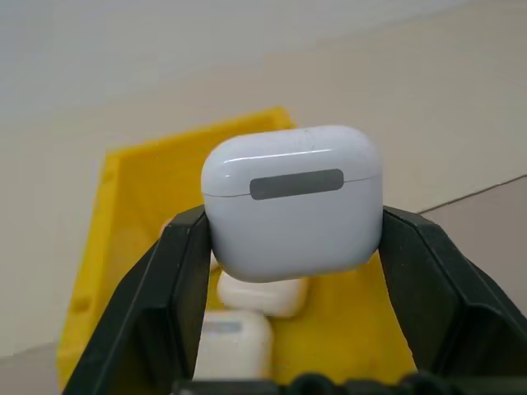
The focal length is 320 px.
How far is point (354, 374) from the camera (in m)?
0.14
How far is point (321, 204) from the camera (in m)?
0.09
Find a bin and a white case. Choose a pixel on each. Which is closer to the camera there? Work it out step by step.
Bin: at (140, 189), depth ≈ 19.7 cm
White case: at (293, 202), depth ≈ 8.7 cm
Depths: 8.7 < 19.7
Closer: white case
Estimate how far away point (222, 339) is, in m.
0.16
